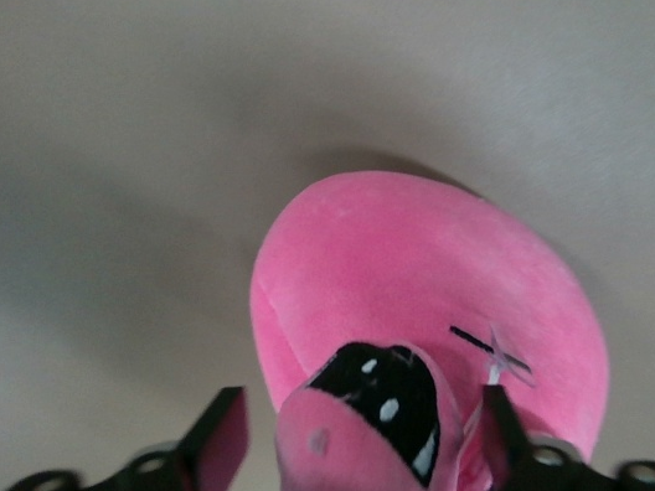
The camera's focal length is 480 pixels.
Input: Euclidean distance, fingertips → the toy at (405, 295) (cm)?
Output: 3.9
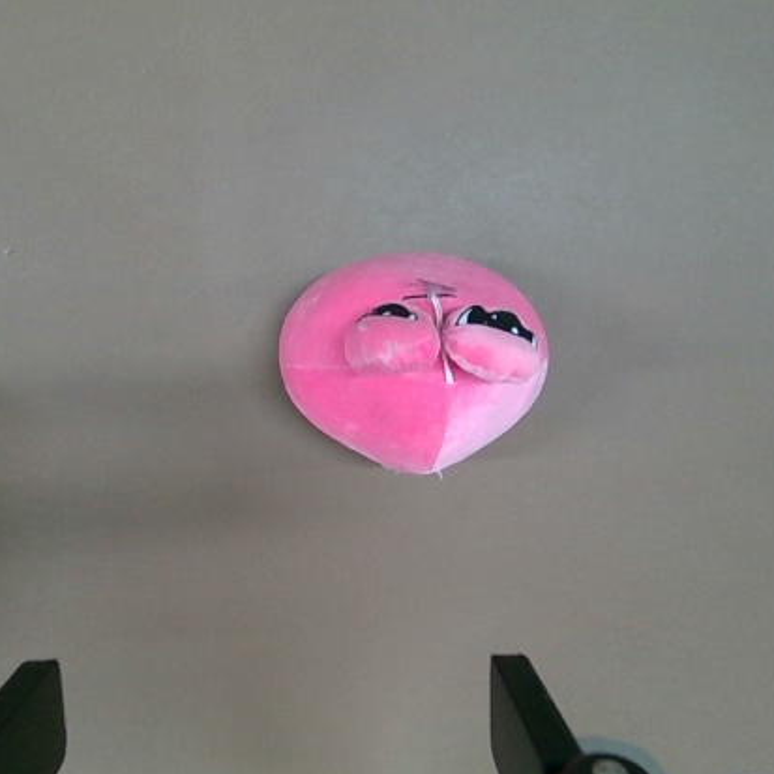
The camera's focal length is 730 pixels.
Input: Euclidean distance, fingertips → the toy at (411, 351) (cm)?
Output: 24.7
